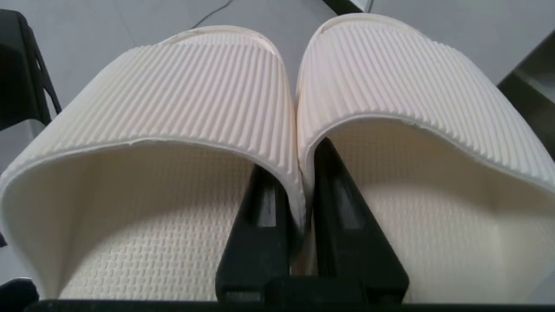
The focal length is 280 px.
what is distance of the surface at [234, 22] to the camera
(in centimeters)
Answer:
108.8
